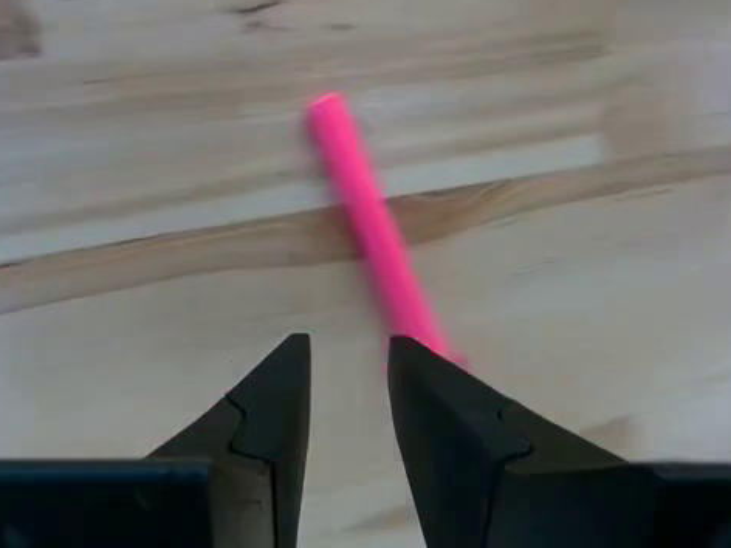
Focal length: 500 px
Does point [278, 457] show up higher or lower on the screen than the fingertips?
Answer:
lower
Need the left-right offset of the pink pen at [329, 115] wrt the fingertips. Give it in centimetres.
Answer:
0.6 left
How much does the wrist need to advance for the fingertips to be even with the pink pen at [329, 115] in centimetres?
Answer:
3.7
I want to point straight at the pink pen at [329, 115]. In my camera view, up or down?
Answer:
up
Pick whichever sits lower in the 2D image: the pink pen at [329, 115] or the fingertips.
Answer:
the fingertips
